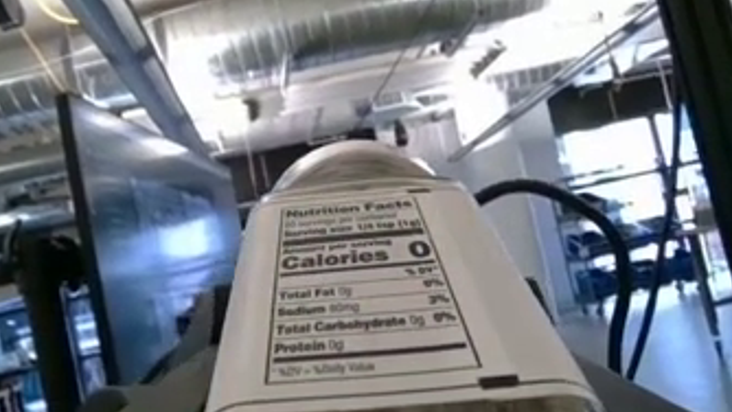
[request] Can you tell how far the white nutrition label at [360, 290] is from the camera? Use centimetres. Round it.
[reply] 9
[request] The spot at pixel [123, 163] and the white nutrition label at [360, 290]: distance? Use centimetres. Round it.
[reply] 88
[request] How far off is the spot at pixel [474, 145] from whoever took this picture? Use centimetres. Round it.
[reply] 585
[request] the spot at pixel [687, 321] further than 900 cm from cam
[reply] no
